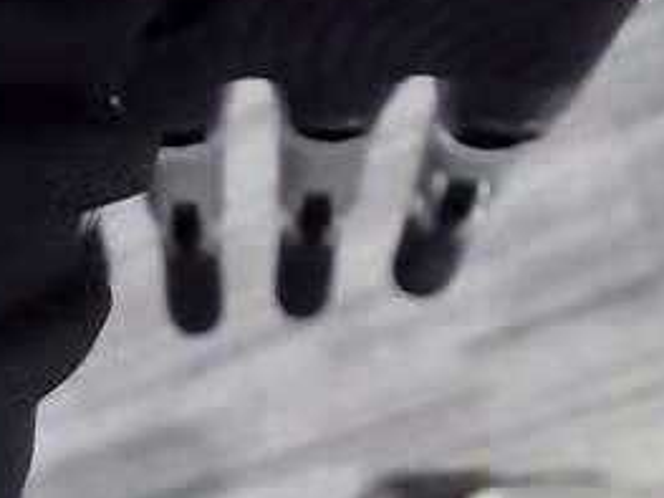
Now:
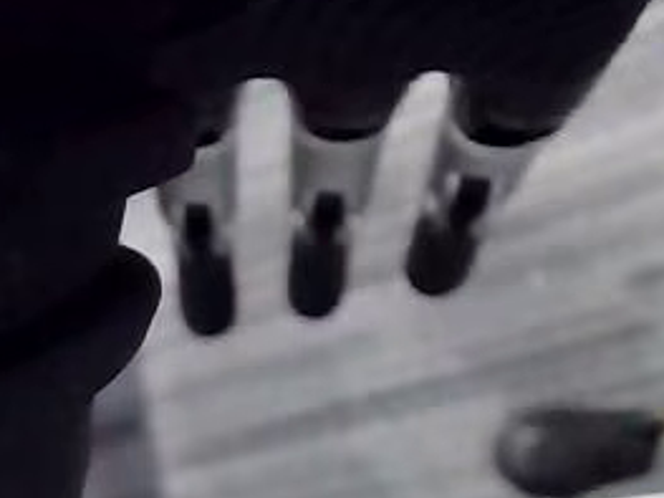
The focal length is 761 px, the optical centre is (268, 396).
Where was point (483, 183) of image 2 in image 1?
on the gripper
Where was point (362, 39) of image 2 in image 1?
on the gripper
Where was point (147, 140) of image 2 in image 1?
on the gripper
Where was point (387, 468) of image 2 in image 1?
out of view
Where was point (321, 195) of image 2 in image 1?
on the gripper
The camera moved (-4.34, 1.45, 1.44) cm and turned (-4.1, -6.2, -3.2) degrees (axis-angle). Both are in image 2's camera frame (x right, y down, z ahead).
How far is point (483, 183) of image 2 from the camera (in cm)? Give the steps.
Match in image 1: it moves with the camera, so can't triangulate
Depth: about 14.4 cm
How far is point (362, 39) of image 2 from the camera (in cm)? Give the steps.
Match in image 1: it moves with the camera, so can't triangulate
Depth: about 8.7 cm
